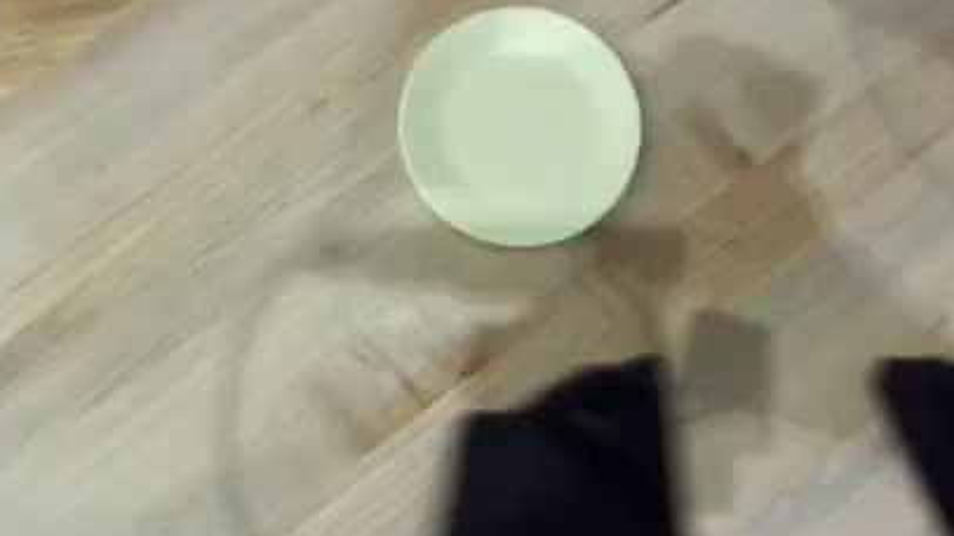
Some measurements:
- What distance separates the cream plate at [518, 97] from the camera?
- The range from the camera to the cream plate at [518, 97] is 41.1 cm.
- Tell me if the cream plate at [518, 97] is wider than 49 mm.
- Yes.
